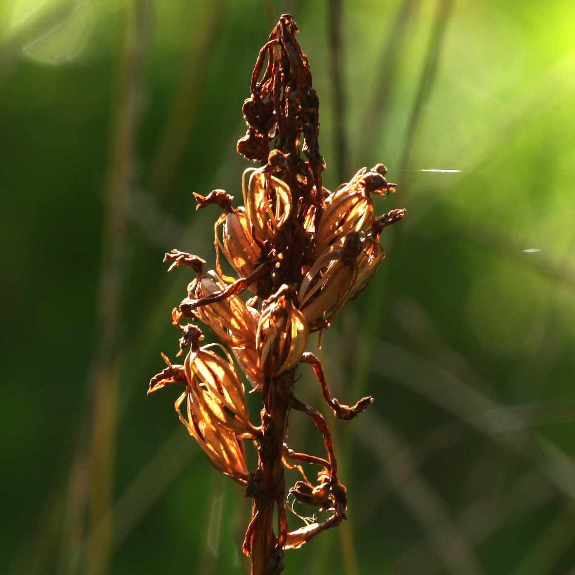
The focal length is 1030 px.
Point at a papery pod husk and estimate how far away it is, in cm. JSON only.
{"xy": [231, 324], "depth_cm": 13.1}
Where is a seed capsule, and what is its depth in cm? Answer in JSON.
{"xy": [213, 408], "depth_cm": 13.0}
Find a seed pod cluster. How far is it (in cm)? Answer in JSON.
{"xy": [282, 304], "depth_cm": 12.4}
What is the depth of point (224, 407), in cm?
13.0
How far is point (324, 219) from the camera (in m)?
0.131
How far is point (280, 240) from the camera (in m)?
0.127
